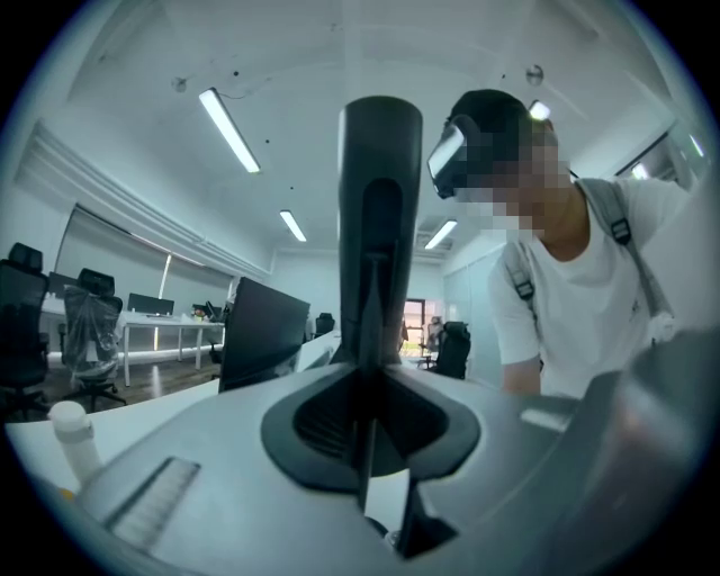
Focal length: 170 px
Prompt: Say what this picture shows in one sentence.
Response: A person wearing a headset and a white T-shirt leans over beside a gripper in an office with desks, monitors and chairs.

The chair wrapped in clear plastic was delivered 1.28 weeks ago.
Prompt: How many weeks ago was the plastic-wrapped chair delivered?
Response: It was delivered 1.28 weeks ago.

Prompt: Give me the range from the camera to the spot at (243, 239). Report lengths in metres.
Response: 3.55

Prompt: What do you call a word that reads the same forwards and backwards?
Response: A palindrome

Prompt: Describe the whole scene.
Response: A fisheye view shows a bright office with white desks, dark monitors and black office chairs, one of them wrapped in clear plastic. On the right, a person in a white T-shirt, with a headset on their head and straps over their shoulders, leans toward the camera. Grey and black parts of the gripper fill the foreground.

Prompt: What's nearer the camera in this picture, the spot at (440, 276) or the dark monitor at (266, 325)?
Response: dark monitor at (266, 325)

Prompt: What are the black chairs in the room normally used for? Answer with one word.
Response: Sitting

